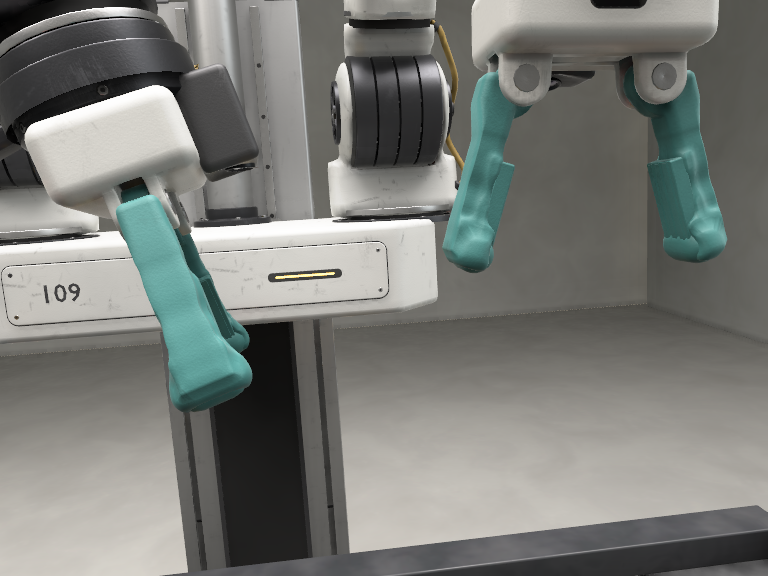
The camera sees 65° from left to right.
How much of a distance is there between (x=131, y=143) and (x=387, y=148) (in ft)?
1.283

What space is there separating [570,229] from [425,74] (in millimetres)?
4652

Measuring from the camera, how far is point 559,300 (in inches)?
197.68

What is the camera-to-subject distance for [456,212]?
21.6 cm

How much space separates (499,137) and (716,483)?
223.4 centimetres

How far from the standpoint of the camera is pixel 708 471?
211.6 cm

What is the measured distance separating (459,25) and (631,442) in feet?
11.400

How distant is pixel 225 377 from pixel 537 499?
2.012 m

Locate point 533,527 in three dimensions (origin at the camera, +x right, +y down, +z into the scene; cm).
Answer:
(45.6, 73.1, 183.3)

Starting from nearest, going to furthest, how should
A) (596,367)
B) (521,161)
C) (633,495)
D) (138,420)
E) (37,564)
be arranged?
(37,564) < (633,495) < (138,420) < (596,367) < (521,161)

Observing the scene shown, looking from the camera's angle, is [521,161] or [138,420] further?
[521,161]

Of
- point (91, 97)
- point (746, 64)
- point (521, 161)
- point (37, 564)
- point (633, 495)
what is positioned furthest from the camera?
point (521, 161)

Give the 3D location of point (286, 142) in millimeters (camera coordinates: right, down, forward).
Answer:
(-121, -180, 744)

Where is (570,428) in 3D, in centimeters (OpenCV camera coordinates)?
(79.7, 60.0, 256.7)

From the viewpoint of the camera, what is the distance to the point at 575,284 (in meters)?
5.016

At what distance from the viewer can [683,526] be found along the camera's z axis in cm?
48.0

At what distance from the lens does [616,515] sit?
73.67 inches

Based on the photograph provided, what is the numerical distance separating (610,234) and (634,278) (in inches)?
17.25

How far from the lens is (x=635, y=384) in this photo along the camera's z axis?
121.12 inches

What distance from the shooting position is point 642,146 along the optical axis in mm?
4911

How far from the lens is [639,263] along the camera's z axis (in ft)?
16.571

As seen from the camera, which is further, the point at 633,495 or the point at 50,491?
the point at 50,491

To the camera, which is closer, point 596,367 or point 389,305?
point 389,305
